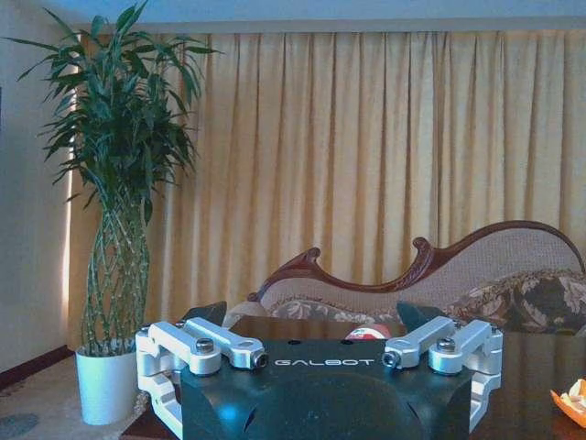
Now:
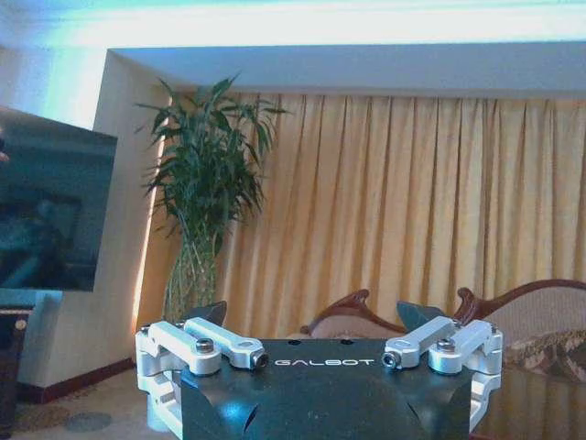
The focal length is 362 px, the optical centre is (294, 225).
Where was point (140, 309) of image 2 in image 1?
[71, 291]
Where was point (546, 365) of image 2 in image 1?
[503, 310]
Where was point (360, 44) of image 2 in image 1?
out of view
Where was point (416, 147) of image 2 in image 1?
[363, 89]
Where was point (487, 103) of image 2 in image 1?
[437, 37]
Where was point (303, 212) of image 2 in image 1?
[245, 168]
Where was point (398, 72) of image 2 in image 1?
[340, 0]
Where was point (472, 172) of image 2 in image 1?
[424, 114]
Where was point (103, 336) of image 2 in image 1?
[25, 326]
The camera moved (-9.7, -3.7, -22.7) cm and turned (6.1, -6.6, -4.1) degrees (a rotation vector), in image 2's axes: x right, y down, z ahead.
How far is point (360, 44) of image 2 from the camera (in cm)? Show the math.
Same point in image 1: out of view, so can't triangulate
Depth ~ 202.0 cm
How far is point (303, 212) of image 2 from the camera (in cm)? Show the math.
Same point in image 1: (245, 168)
Lens distortion: small
With the camera's turn undone = (245, 168) rotated by (-6.1, 6.6, 4.1) degrees = (290, 206)
Parallax in x = 290 - 303 = -13 px
Pixels from centre = 290 - 294 = -4 px
Depth = (focal length * move right - pixels from centre * move ahead) / parallax = (362 * (-9.7) - (-4) * (-22.7)) / (-13) = (-3511.4 - 90.8) / (-13) = -3602.2 / (-13) = 277.1 cm
